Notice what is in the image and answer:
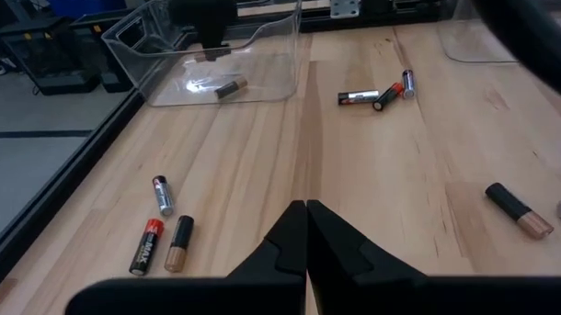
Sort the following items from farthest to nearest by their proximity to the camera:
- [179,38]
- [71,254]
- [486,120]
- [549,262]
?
[179,38]
[486,120]
[71,254]
[549,262]

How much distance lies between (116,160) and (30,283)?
0.15m

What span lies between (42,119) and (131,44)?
2.33 metres

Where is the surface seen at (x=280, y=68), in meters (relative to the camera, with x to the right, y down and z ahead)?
(0.000, -0.112, 0.374)

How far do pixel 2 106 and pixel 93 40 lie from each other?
3.579 feet

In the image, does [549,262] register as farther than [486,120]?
No

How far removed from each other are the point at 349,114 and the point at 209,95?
7.50 inches

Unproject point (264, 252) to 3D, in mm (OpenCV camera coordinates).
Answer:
(-4, 21, 66)

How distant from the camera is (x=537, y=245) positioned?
217 mm

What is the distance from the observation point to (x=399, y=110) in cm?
35.2

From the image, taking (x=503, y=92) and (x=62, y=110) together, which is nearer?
(x=503, y=92)

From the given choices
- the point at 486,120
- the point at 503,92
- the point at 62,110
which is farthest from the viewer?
the point at 62,110

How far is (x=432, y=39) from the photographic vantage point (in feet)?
1.54

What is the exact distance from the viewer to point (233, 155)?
0.33 meters

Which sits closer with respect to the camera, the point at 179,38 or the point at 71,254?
the point at 71,254

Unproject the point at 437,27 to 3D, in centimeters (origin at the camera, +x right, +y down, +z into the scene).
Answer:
(26.2, -21.9, 50.0)

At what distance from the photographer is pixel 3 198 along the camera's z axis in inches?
62.64

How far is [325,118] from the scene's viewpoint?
1.181 ft

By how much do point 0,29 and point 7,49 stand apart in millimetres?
142

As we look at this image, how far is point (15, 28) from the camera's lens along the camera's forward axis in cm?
222.6

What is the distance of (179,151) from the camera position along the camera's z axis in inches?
13.85

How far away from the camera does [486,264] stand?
212 millimetres

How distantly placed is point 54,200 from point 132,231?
0.347ft
